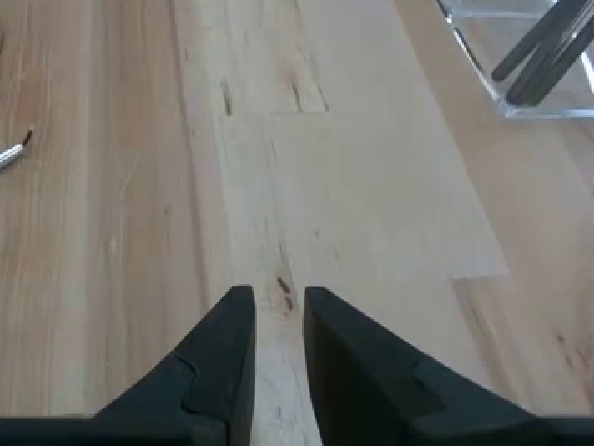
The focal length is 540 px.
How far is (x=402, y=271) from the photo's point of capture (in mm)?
174

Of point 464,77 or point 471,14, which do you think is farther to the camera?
point 471,14

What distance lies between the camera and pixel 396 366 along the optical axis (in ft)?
0.241

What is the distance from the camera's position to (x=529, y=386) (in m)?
0.162

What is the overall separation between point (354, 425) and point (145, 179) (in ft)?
0.395

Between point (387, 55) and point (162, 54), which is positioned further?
point (387, 55)

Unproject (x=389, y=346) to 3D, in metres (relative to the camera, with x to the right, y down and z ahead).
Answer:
(0.013, 0.017, 0.080)

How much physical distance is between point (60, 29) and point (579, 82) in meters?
0.210

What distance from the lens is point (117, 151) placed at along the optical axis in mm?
177

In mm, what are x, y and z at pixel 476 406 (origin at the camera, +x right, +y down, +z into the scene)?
(20, 21, 64)

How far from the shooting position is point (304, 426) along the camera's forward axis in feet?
0.472

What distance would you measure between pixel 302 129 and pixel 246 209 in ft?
0.135

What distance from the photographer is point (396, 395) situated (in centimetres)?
6.6

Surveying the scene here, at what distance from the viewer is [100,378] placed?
5.47 inches

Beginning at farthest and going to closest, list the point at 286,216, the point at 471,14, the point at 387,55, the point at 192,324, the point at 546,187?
1. the point at 471,14
2. the point at 387,55
3. the point at 546,187
4. the point at 286,216
5. the point at 192,324

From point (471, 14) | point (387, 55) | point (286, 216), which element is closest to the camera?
point (286, 216)

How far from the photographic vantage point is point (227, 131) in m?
0.190

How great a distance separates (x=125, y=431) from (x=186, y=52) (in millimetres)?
193

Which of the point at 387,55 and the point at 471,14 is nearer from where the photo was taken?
the point at 387,55

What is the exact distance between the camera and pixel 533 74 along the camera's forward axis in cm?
21.3

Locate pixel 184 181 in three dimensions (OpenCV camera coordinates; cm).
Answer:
(-3.7, -1.4, 17.6)

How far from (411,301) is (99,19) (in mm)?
160

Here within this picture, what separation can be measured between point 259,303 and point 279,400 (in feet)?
0.091
